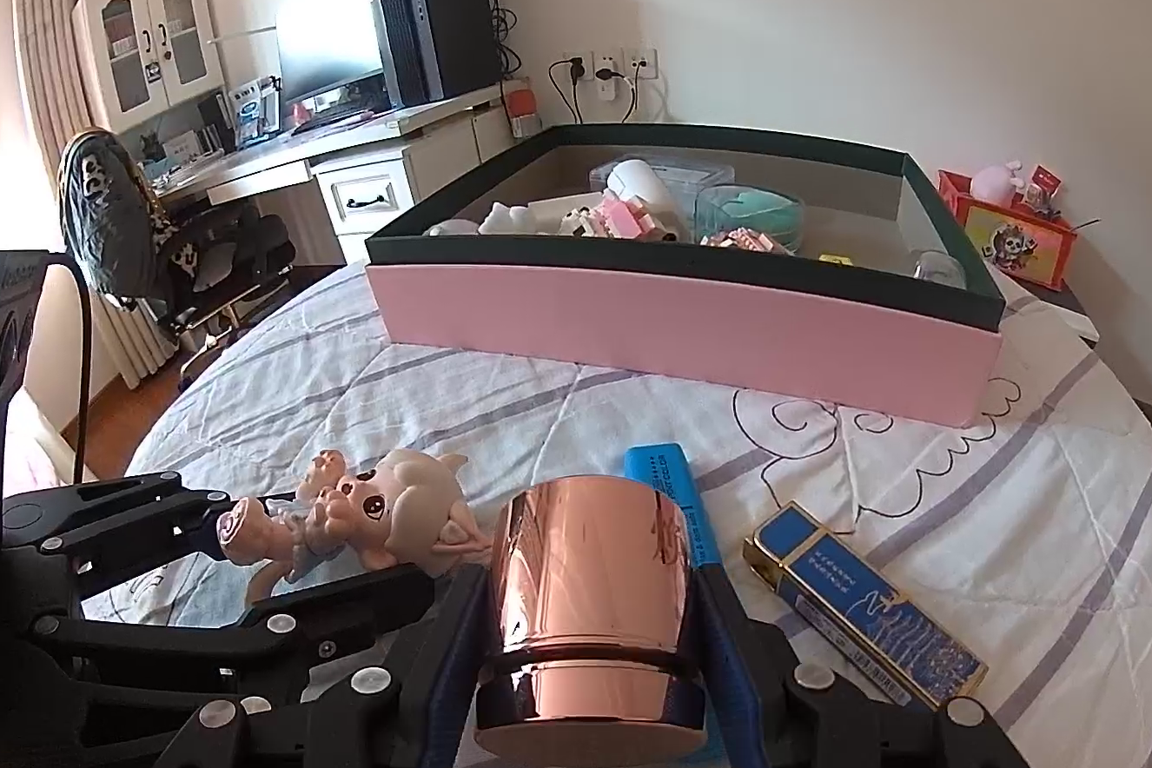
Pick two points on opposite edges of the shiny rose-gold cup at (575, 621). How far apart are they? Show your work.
Real size ≈ 3.6 cm
Edge pixels: (495, 621), (691, 621)
Size in pixels = 691 - 495 = 196 px
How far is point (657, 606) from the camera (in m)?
0.093
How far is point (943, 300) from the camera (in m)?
0.154
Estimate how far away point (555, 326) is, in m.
0.225
